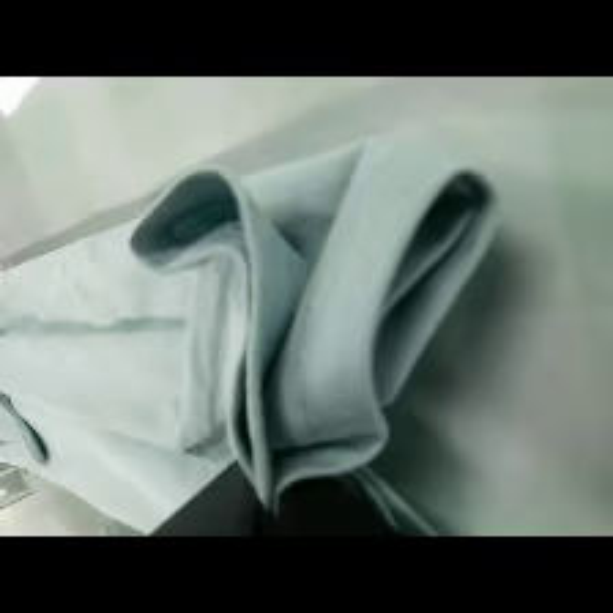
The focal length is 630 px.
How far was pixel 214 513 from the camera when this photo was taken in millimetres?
140

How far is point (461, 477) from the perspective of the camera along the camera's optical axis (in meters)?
0.175

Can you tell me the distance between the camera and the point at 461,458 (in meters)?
0.172

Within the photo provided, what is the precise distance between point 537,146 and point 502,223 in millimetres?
20

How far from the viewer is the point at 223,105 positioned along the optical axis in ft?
0.601

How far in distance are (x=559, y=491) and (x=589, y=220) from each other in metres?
0.069

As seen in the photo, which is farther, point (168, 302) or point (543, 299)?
point (168, 302)

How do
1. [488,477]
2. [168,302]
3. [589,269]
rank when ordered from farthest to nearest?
[168,302], [488,477], [589,269]

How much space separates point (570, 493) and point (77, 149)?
0.226 metres

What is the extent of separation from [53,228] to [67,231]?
1.7 cm

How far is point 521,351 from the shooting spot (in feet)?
0.476

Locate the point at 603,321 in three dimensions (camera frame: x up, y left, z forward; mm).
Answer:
(4, -66, 124)

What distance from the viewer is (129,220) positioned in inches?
9.98

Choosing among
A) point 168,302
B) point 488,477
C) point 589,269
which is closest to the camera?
point 589,269

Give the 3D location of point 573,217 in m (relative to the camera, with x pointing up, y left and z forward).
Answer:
(0.023, -0.058, 0.120)

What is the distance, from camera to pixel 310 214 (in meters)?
0.172

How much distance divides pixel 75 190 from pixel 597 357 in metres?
0.232

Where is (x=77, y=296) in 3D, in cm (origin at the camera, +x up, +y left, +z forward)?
(2.2, 9.4, 31.3)

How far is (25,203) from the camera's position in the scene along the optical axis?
34.0 cm

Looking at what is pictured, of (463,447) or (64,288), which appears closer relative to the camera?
(463,447)

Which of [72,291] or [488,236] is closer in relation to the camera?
[488,236]

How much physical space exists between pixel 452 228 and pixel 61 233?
234mm

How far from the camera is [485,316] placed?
0.149 meters
